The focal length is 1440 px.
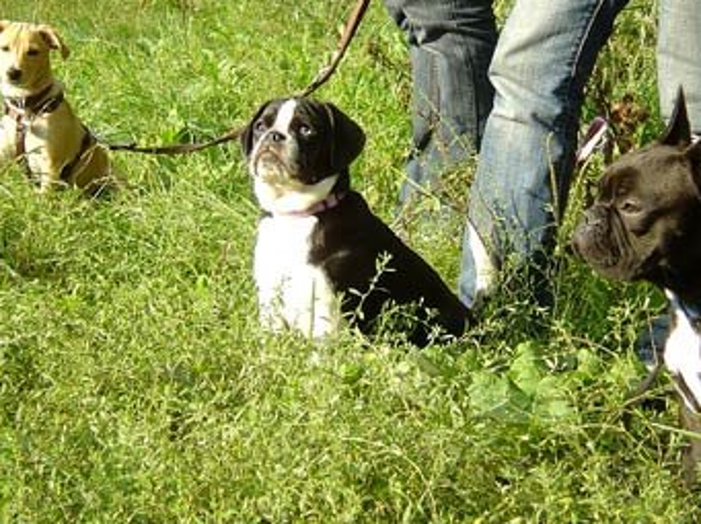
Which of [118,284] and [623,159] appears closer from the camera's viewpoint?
[623,159]

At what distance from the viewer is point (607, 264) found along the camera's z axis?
10.6ft

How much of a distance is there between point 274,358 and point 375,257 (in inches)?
33.8

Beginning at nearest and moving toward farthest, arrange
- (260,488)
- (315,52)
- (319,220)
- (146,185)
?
(260,488), (319,220), (146,185), (315,52)

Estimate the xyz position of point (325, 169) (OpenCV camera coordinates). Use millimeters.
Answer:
(-68, -257, 3996)

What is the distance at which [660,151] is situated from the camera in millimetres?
3217

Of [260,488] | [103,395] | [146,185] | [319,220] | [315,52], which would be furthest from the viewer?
[315,52]

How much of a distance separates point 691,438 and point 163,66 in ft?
14.3

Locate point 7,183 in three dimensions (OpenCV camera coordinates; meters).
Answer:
(-1.19, -0.27, 5.04)

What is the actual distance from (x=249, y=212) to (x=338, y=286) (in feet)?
3.55

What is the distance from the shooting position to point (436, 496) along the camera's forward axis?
2625 millimetres

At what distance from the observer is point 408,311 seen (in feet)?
12.0

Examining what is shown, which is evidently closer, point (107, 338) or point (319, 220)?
point (107, 338)

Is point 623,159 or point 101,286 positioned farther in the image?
point 101,286

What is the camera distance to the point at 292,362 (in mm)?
3109

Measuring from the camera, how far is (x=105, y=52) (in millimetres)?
7695

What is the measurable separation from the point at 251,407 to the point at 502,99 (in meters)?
1.34

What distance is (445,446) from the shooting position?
2.67m

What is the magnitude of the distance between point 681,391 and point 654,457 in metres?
0.21

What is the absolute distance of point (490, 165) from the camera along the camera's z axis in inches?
152

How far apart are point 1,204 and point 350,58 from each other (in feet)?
7.15

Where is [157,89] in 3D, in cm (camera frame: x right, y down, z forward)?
(-88, -79, 655)

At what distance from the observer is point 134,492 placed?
265 cm
